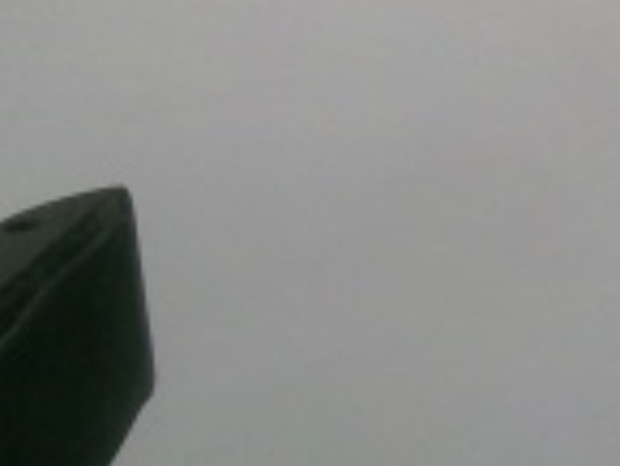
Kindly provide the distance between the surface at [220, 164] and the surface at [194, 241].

4.3 centimetres

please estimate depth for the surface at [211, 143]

33.5 centimetres

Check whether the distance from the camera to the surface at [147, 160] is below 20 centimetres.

no

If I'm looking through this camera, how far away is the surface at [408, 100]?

36.0 centimetres

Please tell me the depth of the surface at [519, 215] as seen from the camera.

29.8 centimetres

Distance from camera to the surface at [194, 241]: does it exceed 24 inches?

no

